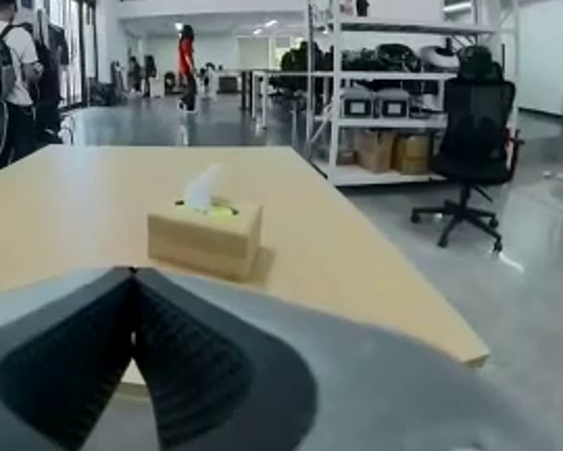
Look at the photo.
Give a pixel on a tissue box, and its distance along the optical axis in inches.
(x=207, y=234), 18 inches
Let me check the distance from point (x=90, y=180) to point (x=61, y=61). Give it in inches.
108
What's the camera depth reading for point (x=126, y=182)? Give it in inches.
31
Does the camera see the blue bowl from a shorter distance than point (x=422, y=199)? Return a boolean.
Not in frame.
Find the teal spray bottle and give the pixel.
Not in frame.
